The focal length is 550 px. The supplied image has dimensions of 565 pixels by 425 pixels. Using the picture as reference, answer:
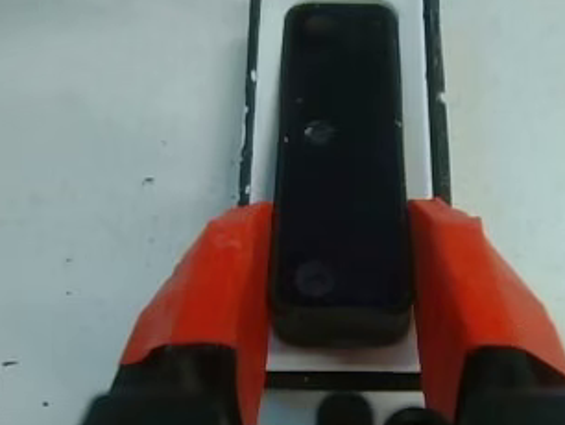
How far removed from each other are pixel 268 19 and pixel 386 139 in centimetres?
4.7

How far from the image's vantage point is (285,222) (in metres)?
0.113

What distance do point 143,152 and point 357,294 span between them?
0.084 m

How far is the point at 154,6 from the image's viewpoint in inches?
6.99

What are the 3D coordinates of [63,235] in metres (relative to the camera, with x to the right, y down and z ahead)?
(-0.058, 0.007, 0.155)

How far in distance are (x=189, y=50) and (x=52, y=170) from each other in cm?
5.2

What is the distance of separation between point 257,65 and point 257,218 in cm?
4.7

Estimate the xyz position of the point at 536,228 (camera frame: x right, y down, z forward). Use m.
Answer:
(0.066, 0.004, 0.138)

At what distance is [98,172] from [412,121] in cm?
8.8

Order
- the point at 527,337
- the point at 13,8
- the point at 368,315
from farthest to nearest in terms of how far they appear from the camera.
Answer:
1. the point at 13,8
2. the point at 368,315
3. the point at 527,337

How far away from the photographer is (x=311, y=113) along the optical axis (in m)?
0.125

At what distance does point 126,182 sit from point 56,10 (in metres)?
0.063

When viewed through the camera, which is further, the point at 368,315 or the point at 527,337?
the point at 368,315

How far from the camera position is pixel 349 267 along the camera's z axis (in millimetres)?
106

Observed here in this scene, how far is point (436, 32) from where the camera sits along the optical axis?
13.5 cm

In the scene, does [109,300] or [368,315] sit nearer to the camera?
[368,315]

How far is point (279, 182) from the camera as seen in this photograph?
118 millimetres

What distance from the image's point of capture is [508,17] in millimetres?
159

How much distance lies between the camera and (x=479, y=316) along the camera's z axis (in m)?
0.076

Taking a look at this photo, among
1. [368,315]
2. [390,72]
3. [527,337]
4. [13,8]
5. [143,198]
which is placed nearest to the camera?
[527,337]

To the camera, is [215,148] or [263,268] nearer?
[263,268]

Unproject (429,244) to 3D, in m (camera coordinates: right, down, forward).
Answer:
(0.027, 0.006, 0.099)

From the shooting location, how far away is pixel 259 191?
12.4cm
